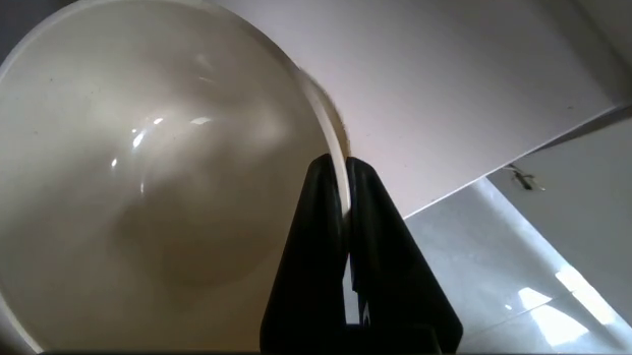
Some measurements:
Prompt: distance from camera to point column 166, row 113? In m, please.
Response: Relative to the camera, point column 166, row 113 sits at a depth of 0.167 m.

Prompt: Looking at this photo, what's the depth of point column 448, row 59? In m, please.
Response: The estimated depth of point column 448, row 59 from the camera is 0.183 m.

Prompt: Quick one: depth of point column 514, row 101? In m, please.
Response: Relative to the camera, point column 514, row 101 sits at a depth of 0.174 m.

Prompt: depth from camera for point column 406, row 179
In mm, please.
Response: The camera sees point column 406, row 179 at a depth of 186 mm.

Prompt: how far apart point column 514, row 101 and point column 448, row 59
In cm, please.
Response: The real-world distance between point column 514, row 101 and point column 448, row 59 is approximately 4.1 cm.

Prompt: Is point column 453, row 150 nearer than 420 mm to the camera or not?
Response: yes

